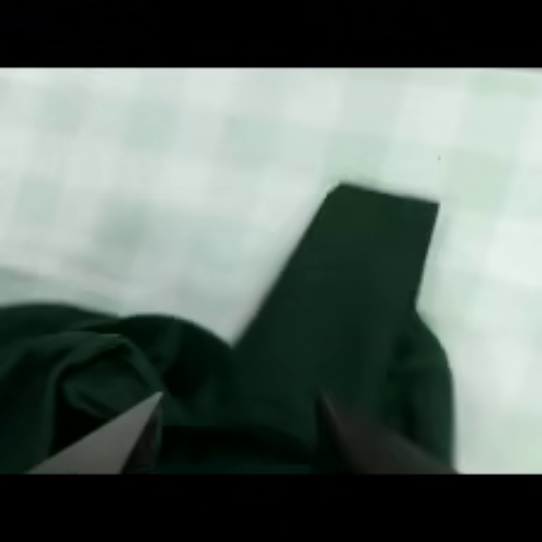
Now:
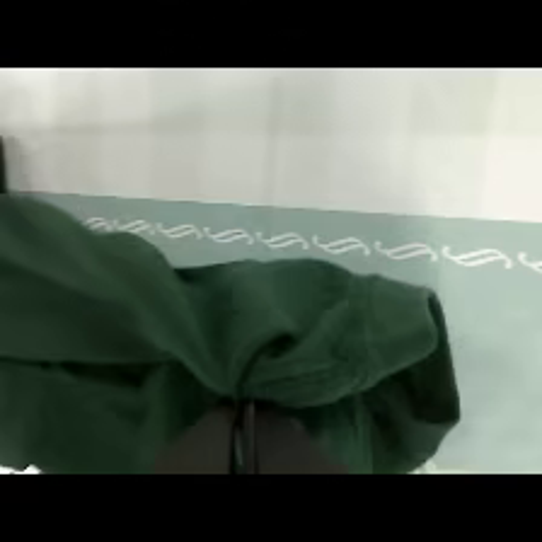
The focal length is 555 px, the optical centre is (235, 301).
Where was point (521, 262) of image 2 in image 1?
out of view
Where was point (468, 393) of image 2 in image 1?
out of view
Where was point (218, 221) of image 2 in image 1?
out of view
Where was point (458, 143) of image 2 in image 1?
out of view
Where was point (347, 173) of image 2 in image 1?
out of view
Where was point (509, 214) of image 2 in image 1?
out of view
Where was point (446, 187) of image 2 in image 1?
out of view
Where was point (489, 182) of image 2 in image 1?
out of view
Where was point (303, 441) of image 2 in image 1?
on the gripper
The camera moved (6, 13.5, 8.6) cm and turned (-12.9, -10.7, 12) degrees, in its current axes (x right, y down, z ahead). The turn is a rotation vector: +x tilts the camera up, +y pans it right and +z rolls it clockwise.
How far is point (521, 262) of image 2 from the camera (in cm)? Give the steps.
Match in image 1: out of view, so can't triangulate
Depth by eye ≈ 26.3 cm
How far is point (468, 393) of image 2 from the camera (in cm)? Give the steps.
Match in image 1: out of view, so can't triangulate
Depth by eye ≈ 28.4 cm
